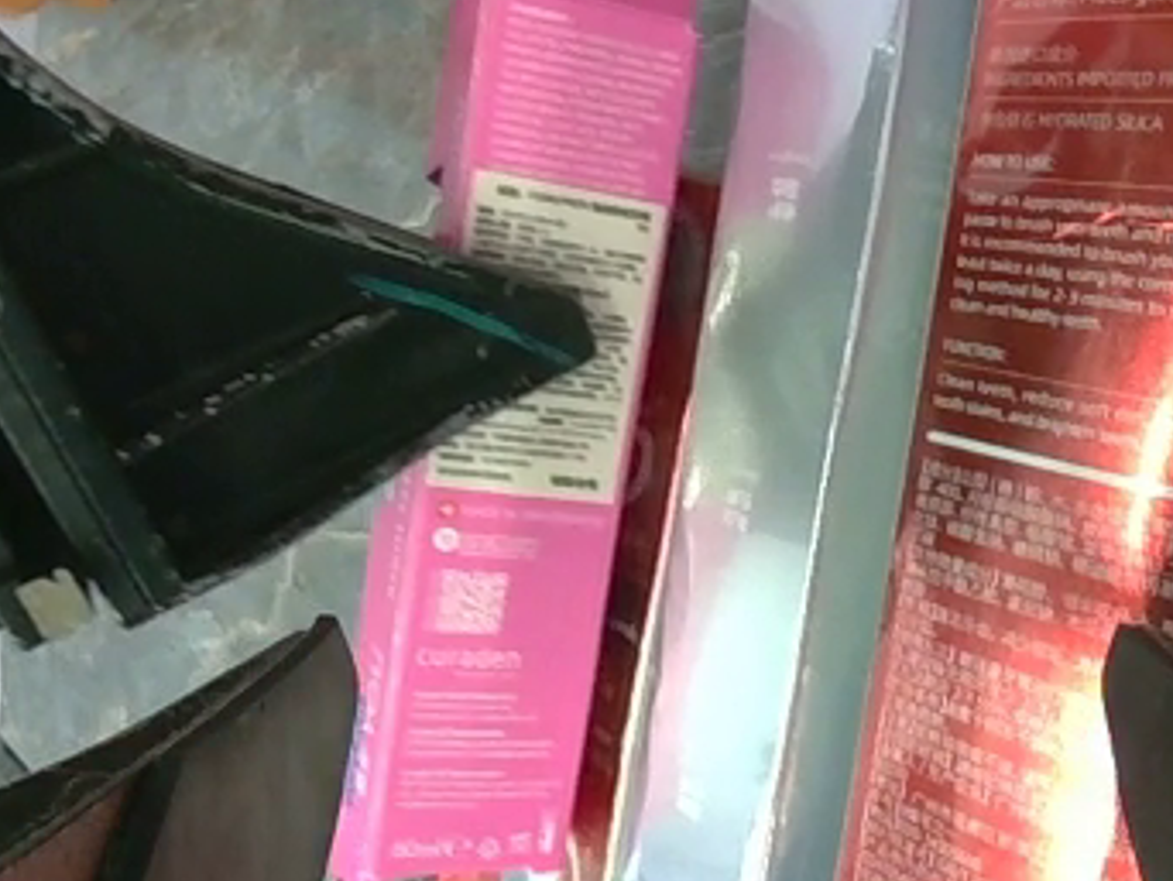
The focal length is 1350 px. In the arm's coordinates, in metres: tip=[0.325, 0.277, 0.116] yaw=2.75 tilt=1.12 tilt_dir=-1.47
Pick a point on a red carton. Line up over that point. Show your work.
Red carton: at (1147, 402)
Spot straight below the gripper: (1021, 634)
Gap right in the picture ≈ 0.021 m
Gap up in the picture ≈ 0.033 m
Picture right, in the arm's axes = (cos(yaw), sin(yaw)) = (cos(2.75), sin(2.75)) = (-0.924, 0.382)
Picture up, in the arm's axes = (-sin(yaw), cos(yaw)) = (-0.382, -0.924)
Move = gap right * picture right + gap up * picture up = 0.021 * (-0.924, 0.382) + 0.033 * (-0.382, -0.924) = (-0.032, -0.022) m
Target = tip + move = (0.325, 0.277) + (-0.032, -0.022) = (0.293, 0.255) m
Distance to move = sqrt((-0.032)^2 + (-0.022)^2) = 0.039 m
Lined up before moving (within 0.02 m)? 0.039 >= 0.02, so no
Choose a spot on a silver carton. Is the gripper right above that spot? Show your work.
Silver carton: at (804, 440)
Spot straight below the gripper: (1021, 634)
Gap right in the picture ≈ -0.036 m
Gap up in the picture ≈ 0.030 m
Picture right, in the arm's axes = (cos(yaw), sin(yaw)) = (cos(2.75), sin(2.75)) = (-0.924, 0.382)
Picture up, in the arm's axes = (-sin(yaw), cos(yaw)) = (-0.382, -0.924)
Move = gap right * picture right + gap up * picture up = -0.036 * (-0.924, 0.382) + 0.030 * (-0.382, -0.924) = (0.022, -0.041) m
Target = tip + move = (0.325, 0.277) + (0.022, -0.041) = (0.347, 0.236) m
Distance to move = sqrt(0.022^2 + (-0.041)^2) = 0.047 m
Lined up (within 0.02 m)? 0.047 >= 0.02, so no
